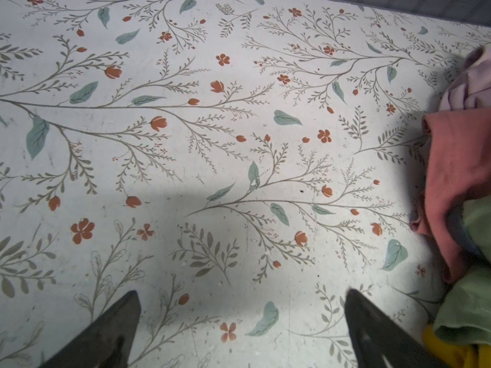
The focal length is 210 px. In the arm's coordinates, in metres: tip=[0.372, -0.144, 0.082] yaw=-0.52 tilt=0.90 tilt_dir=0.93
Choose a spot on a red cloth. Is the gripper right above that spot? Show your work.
Red cloth: at (484, 142)
Where the gripper would land: (226, 296)
Error right in the picture ≈ 0.213 m
Error up in the picture ≈ 0.108 m
Picture right, in the arm's axes = (cos(yaw), sin(yaw)) = (cos(-0.52), sin(-0.52)) = (0.868, -0.497)
Picture up, in the arm's axes = (-sin(yaw), cos(yaw)) = (0.497, 0.868)
Move = error right × picture right + error up × picture up = 0.213 × (0.868, -0.497) + 0.108 × (0.497, 0.868) = (0.239, -0.012) m
New position = tip + move = (0.372, -0.144) + (0.239, -0.012) = (0.611, -0.156) m
Length of the move = √(0.239² + (-0.012)²) = 0.239 m
Lined up (within 0.02 m)? 0.239 ≥ 0.02, so no
